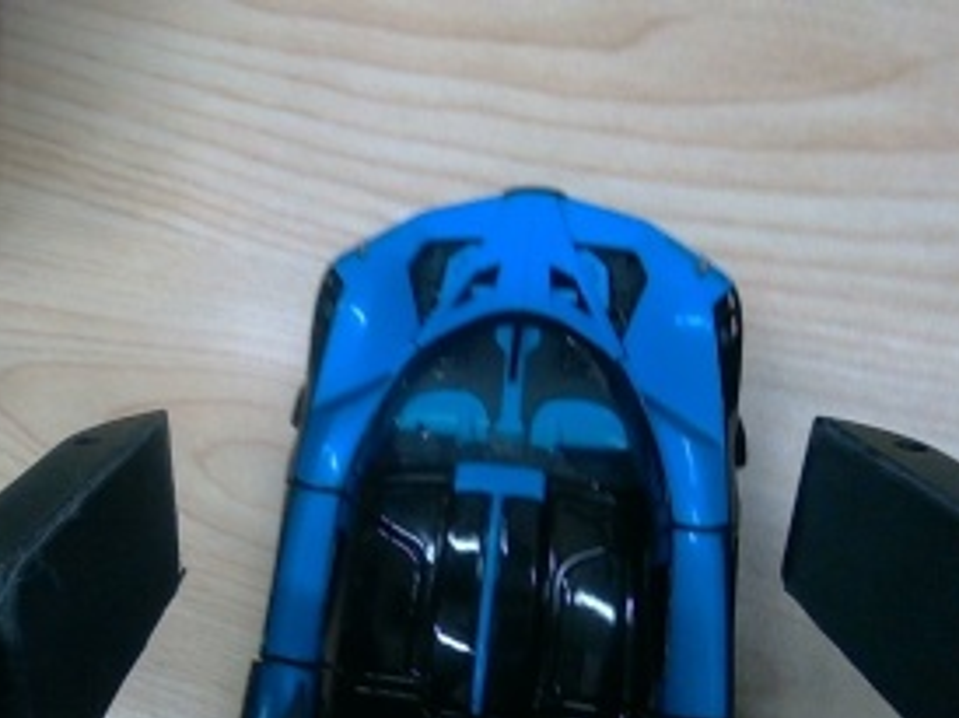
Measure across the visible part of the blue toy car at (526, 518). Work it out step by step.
Real size: about 6.1 cm
Opposite edges: (290, 509), (734, 526)
Size in pixels = sqrt((734 - 290)^2 + (526 - 509)^2) = 444 px
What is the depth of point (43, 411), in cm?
15.2
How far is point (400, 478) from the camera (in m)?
0.11
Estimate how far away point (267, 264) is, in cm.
15.9
